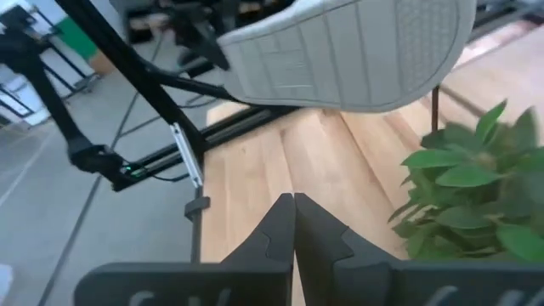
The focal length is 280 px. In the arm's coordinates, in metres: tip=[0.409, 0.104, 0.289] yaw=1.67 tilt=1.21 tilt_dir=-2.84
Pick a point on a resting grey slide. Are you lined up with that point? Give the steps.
Resting grey slide: at (354, 55)
Going straight down, the gripper lands: below the picture
Offset right in the picture ≈ 0.046 m
Offset up in the picture ≈ 0.138 m
Picture right, in the arm's axes = (cos(yaw), sin(yaw)) = (cos(1.67), sin(1.67)) = (-0.099, 0.995)
Picture up, in the arm's axes = (-sin(yaw), cos(yaw)) = (-0.995, -0.099)
Move = offset right * picture right + offset up * picture up = 0.046 * (-0.099, 0.995) + 0.138 * (-0.995, -0.099) = (-0.142, 0.032) m
Target = tip + move = (0.409, 0.104) + (-0.142, 0.032) = (0.267, 0.136) m
Distance to move = sqrt((-0.142)^2 + 0.032^2) = 0.146 m
Lined up (within 0.02 m)? 0.146 >= 0.02, so no
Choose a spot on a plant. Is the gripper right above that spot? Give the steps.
Plant: at (471, 215)
Going straight down, the gripper lands: below the picture
Offset right in the picture ≈ 0.085 m
Offset up in the picture ≈ 0.048 m
Picture right, in the arm's axes = (cos(yaw), sin(yaw)) = (cos(1.67), sin(1.67)) = (-0.099, 0.995)
Picture up, in the arm's axes = (-sin(yaw), cos(yaw)) = (-0.995, -0.099)
Move = offset right * picture right + offset up * picture up = 0.085 * (-0.099, 0.995) + 0.048 * (-0.995, -0.099) = (-0.056, 0.080) m
Target = tip + move = (0.409, 0.104) + (-0.056, 0.080) = (0.353, 0.184) m
Distance to move = sqrt((-0.056)^2 + 0.080^2) = 0.098 m
Lined up (within 0.02 m)? 0.098 >= 0.02, so no
